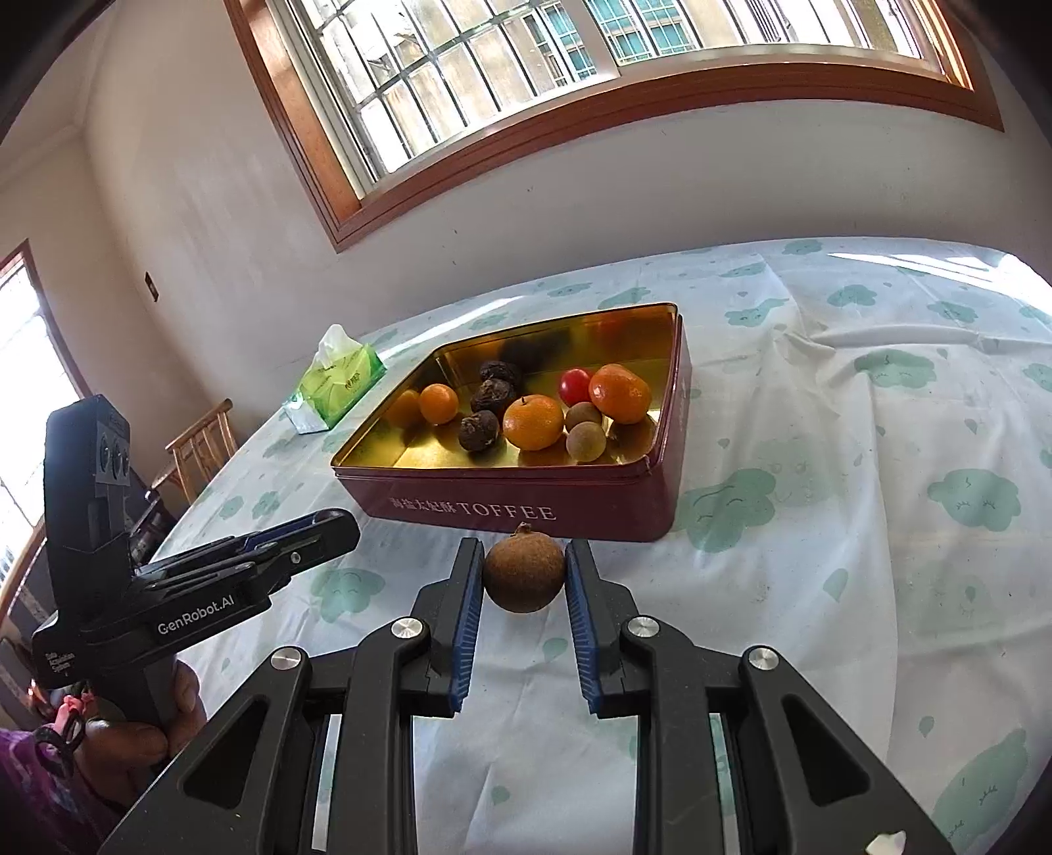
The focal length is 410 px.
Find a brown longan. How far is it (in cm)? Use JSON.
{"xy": [525, 574], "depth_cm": 10.4}
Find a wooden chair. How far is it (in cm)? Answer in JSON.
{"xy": [198, 441], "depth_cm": 109.8}
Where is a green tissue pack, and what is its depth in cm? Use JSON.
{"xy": [336, 389], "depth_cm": 48.1}
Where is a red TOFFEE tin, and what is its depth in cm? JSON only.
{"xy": [526, 510], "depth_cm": 20.4}
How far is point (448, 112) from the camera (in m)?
0.744
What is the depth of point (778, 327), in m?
0.253
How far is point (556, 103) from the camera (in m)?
0.535
